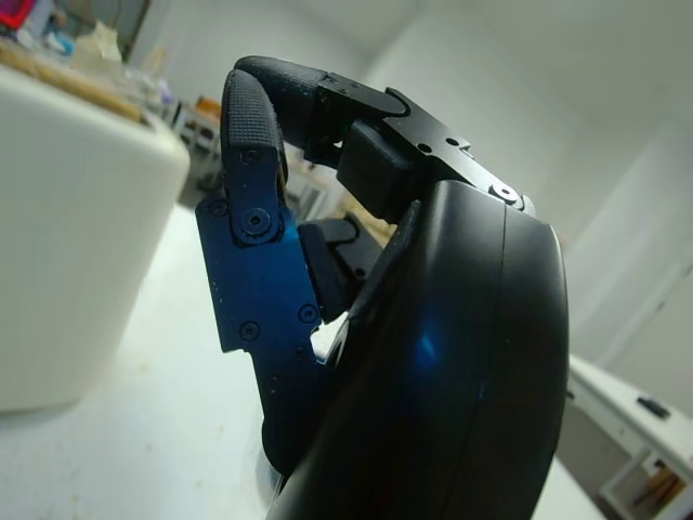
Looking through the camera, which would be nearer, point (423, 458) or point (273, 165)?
point (423, 458)

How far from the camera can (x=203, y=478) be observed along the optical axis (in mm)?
196

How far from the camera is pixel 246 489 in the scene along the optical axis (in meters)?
0.20

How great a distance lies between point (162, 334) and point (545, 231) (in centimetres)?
29.6

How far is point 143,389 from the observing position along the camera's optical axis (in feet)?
0.74

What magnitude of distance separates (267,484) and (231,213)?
0.21 m

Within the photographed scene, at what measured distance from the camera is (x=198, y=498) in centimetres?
18.5

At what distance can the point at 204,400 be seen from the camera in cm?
24.3

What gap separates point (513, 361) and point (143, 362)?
266 millimetres

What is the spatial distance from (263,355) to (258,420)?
0.21 meters

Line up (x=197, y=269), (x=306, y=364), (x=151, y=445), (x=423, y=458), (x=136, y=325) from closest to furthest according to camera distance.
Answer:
1. (x=423, y=458)
2. (x=306, y=364)
3. (x=151, y=445)
4. (x=136, y=325)
5. (x=197, y=269)

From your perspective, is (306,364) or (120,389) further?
(120,389)

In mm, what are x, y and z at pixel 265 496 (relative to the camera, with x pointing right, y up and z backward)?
(-45, -152, -205)

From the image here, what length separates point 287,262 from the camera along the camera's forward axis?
0.08 m

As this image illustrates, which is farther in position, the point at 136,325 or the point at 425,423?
the point at 136,325

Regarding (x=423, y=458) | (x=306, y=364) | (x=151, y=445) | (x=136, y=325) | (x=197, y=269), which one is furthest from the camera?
(x=197, y=269)

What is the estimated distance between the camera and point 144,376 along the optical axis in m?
0.24

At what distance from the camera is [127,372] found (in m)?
0.23

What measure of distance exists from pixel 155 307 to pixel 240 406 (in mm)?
131

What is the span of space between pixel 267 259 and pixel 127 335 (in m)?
0.25

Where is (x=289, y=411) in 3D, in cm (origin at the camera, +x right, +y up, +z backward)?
(-1.1, -3.4, -7.2)

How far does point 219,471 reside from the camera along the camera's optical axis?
0.20m

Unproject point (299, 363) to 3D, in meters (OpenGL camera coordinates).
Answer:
(-0.009, -0.024, -0.074)
